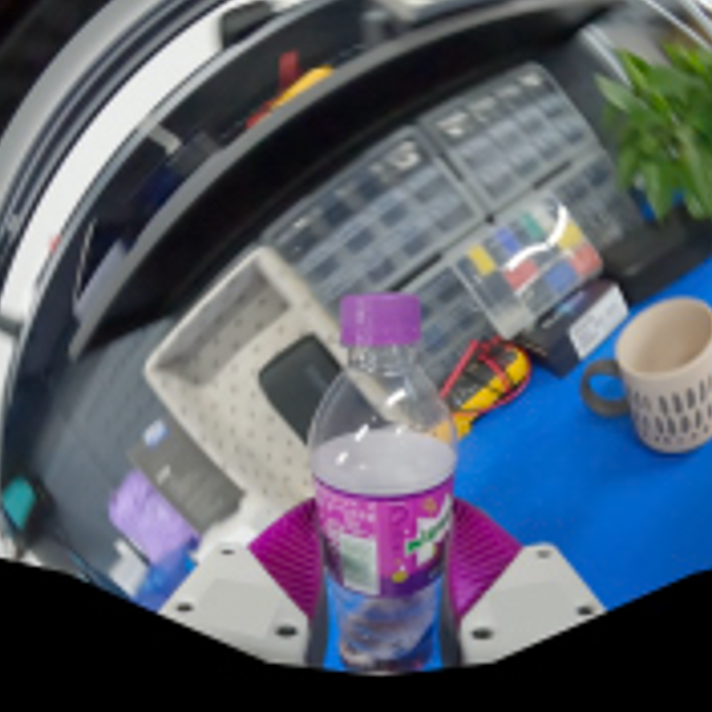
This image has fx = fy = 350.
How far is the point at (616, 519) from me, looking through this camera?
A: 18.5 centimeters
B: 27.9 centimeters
A

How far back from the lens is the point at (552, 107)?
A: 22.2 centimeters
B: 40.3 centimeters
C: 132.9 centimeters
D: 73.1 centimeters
B

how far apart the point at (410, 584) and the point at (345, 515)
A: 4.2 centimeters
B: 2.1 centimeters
A

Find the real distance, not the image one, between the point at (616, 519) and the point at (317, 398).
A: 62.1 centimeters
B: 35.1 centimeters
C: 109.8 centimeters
B

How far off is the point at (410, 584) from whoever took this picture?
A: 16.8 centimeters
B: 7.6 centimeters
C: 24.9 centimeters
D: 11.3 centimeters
D

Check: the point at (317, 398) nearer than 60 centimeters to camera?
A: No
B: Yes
B

